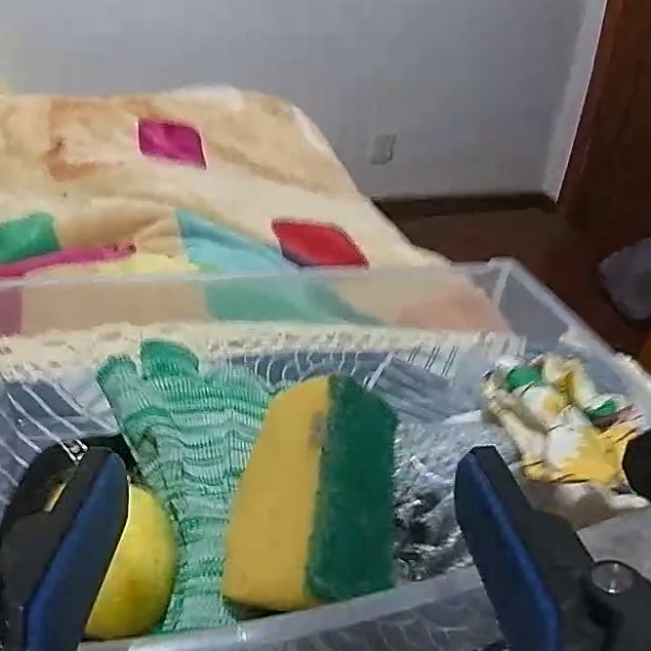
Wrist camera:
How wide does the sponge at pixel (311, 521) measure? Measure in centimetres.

I'd put it at 4.2 centimetres.

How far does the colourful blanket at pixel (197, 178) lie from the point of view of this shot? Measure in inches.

25.9 inches.

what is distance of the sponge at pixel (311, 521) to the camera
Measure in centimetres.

The depth is 13.7 centimetres.

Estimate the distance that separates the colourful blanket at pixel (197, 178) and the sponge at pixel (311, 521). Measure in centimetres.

approx 56.7 centimetres

